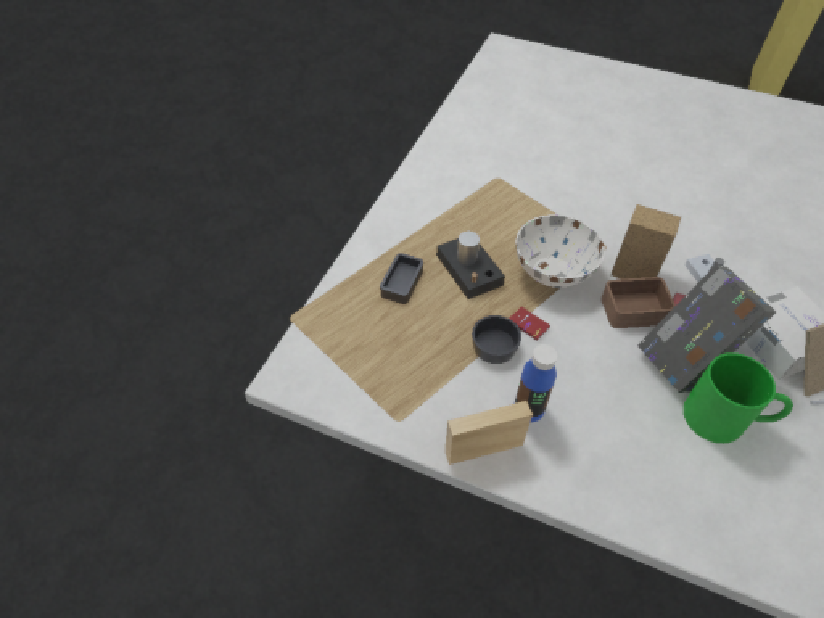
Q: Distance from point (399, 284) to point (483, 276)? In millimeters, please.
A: 137 mm.
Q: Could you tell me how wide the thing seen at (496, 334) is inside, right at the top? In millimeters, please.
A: 67 mm.
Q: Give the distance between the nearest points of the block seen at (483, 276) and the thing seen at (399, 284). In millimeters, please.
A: 35 mm.
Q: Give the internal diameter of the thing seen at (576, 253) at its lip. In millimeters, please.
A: 135 mm.
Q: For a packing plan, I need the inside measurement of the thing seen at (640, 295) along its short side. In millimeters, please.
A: 61 mm.
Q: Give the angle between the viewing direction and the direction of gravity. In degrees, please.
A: 38°.
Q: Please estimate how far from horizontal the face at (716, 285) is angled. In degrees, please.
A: 57°.
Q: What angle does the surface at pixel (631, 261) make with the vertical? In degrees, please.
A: 0°.
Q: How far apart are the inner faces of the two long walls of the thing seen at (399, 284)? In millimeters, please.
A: 39 mm.
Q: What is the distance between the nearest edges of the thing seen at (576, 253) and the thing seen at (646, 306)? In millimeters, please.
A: 26 mm.
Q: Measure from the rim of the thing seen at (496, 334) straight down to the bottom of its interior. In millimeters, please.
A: 25 mm.
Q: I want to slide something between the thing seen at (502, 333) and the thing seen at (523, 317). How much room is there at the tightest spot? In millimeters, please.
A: 17 mm.
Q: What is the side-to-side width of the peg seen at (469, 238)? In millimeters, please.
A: 34 mm.
